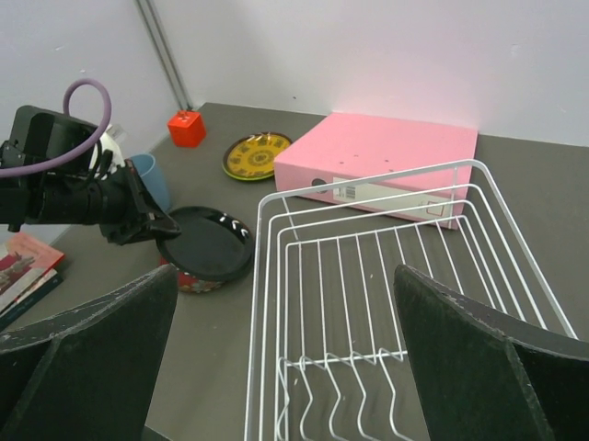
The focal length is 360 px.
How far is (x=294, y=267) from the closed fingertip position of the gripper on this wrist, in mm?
418

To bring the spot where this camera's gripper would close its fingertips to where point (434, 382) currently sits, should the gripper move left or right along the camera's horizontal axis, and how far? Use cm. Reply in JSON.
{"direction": "right", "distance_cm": 4.6}

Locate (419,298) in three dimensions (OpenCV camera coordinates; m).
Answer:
(0.042, 0.025, 0.120)

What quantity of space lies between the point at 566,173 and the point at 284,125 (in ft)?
1.852

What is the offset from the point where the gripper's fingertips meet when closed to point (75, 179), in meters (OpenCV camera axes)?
(-0.235, -0.068, 0.240)

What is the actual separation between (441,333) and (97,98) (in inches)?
35.14

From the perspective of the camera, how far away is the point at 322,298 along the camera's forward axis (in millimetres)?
516

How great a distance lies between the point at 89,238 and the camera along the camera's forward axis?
680 millimetres

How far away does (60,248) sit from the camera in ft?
2.212

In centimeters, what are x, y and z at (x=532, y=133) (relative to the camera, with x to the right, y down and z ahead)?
(45.6, -17.3, 68.3)

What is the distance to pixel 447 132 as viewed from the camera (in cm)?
70.3

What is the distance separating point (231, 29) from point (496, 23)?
53.1cm

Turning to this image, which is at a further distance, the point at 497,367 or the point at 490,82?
the point at 490,82

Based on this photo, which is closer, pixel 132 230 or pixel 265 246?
pixel 132 230

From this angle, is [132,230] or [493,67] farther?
[493,67]

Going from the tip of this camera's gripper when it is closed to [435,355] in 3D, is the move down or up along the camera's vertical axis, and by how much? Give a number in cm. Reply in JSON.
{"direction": "down", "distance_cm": 1.9}

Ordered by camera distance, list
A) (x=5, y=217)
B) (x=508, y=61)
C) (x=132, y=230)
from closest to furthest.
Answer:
(x=5, y=217) → (x=132, y=230) → (x=508, y=61)

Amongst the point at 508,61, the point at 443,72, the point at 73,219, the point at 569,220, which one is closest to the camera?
the point at 73,219

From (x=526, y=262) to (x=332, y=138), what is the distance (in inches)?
15.39

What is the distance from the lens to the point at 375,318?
48.6 centimetres

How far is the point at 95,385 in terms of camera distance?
0.085 meters

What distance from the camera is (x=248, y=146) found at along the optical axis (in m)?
0.792

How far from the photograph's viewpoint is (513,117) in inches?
26.68

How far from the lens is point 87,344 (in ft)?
0.269

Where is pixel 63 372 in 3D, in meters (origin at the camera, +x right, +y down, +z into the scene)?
(-0.048, 0.031, 0.073)

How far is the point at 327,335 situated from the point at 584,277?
0.356 m

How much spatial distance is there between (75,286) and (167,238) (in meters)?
0.223
